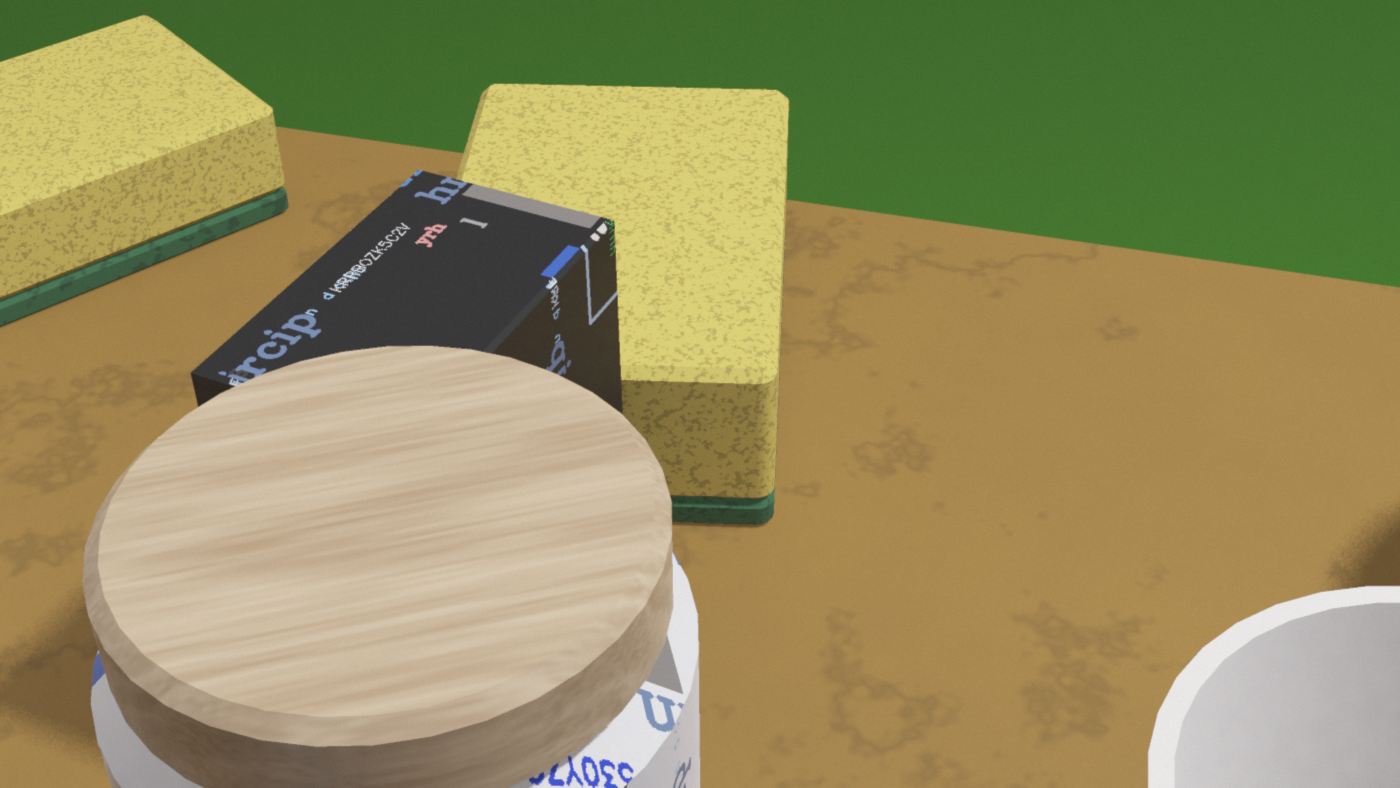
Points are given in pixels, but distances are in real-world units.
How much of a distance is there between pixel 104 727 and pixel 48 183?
0.772 ft

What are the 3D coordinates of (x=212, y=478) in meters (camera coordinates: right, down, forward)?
(-0.054, 0.009, 0.208)

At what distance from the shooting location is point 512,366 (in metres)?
0.224

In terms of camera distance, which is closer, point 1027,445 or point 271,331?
point 271,331

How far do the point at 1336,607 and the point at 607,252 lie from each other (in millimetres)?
127

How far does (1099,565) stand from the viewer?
1.166 ft

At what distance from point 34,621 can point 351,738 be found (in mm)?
189

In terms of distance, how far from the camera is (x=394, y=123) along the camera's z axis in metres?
2.033

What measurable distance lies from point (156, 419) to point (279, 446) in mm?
192

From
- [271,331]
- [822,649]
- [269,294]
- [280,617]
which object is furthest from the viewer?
[269,294]

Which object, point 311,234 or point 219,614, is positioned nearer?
point 219,614

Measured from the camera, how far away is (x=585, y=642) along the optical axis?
0.619 ft

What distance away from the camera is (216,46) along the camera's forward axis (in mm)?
2176

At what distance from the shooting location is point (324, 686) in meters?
0.183

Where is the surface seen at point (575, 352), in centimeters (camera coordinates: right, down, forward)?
(-2.0, -0.7, 30.3)

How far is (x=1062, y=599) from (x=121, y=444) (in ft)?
0.633

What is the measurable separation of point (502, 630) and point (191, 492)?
42 mm

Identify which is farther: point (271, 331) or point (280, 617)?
point (271, 331)

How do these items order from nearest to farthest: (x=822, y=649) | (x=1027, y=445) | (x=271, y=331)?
(x=271, y=331) → (x=822, y=649) → (x=1027, y=445)

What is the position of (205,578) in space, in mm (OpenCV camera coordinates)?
(-52, 19, 195)

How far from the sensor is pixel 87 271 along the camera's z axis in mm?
426

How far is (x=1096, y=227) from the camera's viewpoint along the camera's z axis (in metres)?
1.862

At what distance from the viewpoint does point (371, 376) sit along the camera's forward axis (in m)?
0.222
